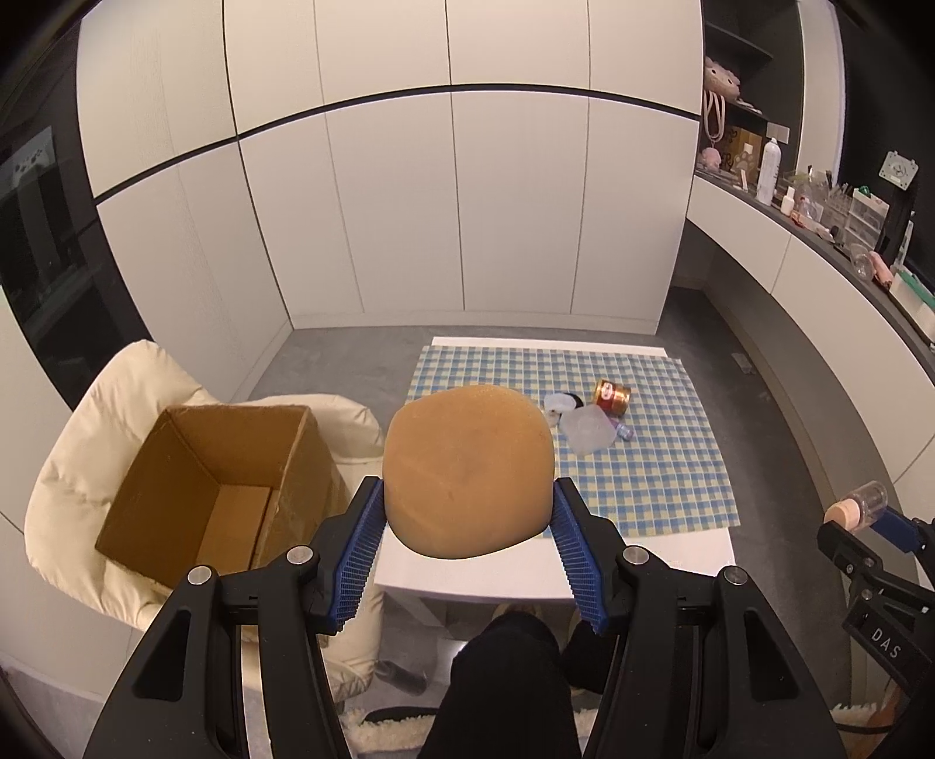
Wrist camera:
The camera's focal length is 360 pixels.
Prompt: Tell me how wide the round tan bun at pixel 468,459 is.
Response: 0.056m

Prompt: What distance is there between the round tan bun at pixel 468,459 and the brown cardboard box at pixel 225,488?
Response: 0.681m

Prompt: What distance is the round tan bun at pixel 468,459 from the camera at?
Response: 0.111m

